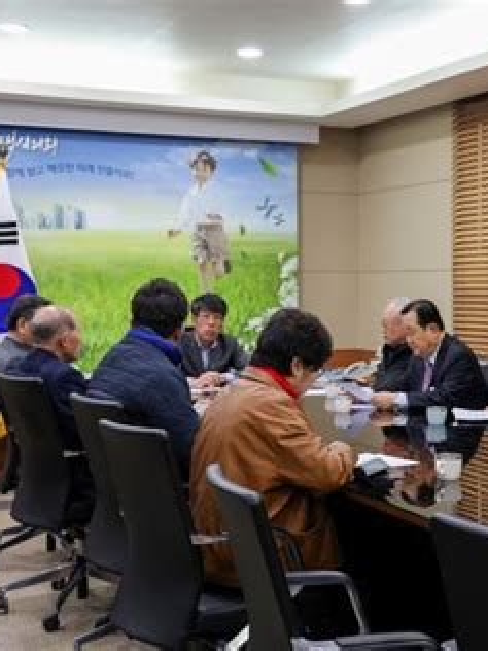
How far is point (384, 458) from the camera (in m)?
3.129
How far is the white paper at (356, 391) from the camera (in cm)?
500.0
